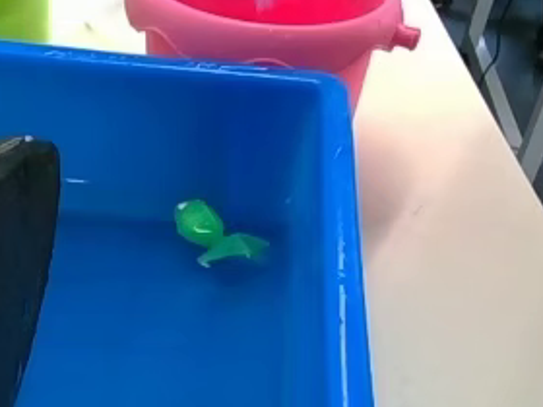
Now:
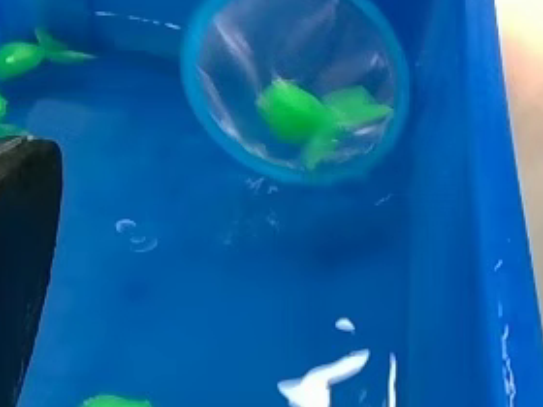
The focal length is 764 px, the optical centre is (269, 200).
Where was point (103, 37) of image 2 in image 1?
out of view
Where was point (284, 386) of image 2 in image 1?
out of view
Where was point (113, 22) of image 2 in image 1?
out of view
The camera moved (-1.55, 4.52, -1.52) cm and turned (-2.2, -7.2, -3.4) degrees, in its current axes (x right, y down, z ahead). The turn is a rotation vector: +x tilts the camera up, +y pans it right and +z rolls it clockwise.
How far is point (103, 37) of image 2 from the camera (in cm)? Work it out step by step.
Match in image 1: out of view, so can't triangulate
Estimated depth ≈ 32.2 cm
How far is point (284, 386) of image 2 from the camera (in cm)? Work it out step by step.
Match in image 1: out of view, so can't triangulate
Estimated depth ≈ 19.4 cm
